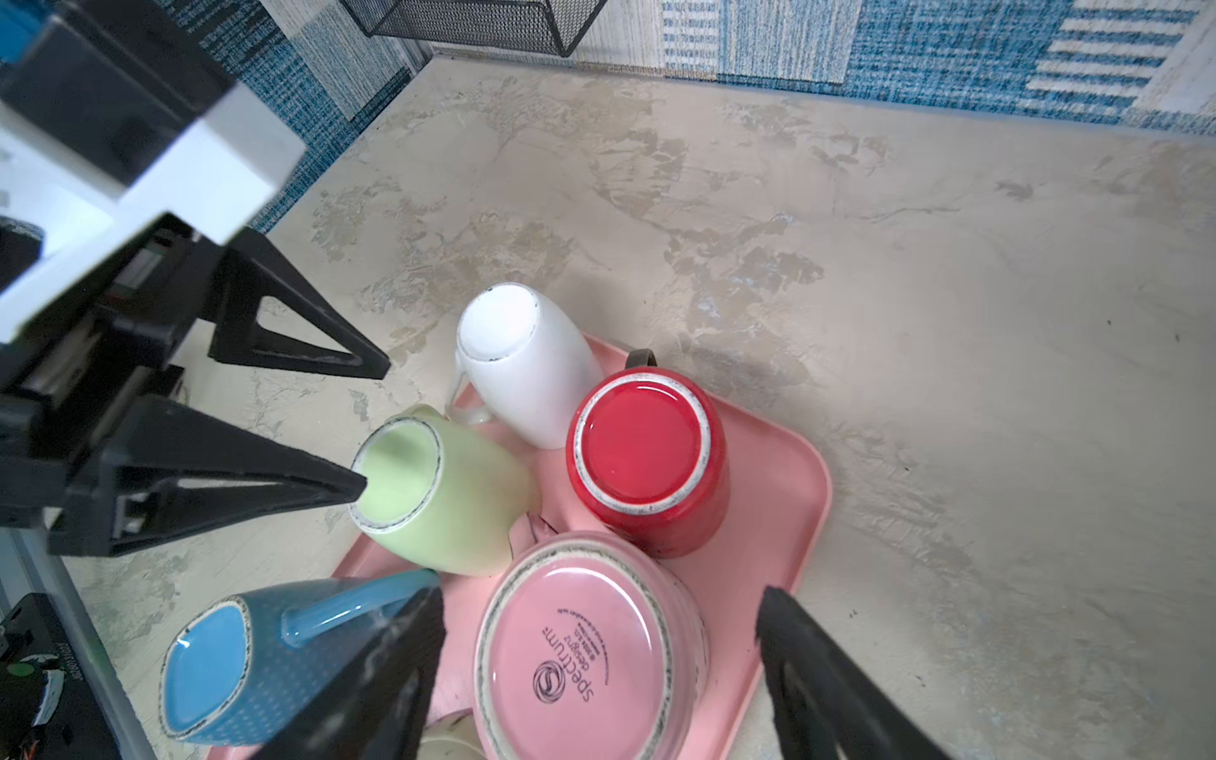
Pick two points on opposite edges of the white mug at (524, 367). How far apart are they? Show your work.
Real size ≈ 8.1 cm
Edges: (507, 424), (547, 298)
Size in pixels = √((547 − 507)² + (424 − 298)²) = 132 px
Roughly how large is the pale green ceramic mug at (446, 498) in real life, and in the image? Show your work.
Real size ≈ 9.3 cm
Edges: (359, 451), (508, 533)
Size in pixels = √((508 − 359)² + (533 − 451)²) = 170 px
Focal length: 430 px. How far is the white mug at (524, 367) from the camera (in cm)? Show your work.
Depth = focal length × real size / size in pixels = 430 × 8.1 / 132 = 26.4 cm
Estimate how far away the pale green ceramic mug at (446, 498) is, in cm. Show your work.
Depth = focal length × real size / size in pixels = 430 × 9.3 / 170 = 23.5 cm
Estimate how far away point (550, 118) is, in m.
0.507
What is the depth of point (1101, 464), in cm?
23.6
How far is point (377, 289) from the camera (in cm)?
45.2
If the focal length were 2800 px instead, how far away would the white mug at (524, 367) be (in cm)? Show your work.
Depth = focal length × real size / size in pixels = 2800 × 8.1 / 132 = 171.8 cm
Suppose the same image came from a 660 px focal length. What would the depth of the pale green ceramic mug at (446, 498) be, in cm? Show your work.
Depth = focal length × real size / size in pixels = 660 × 9.3 / 170 = 36.1 cm
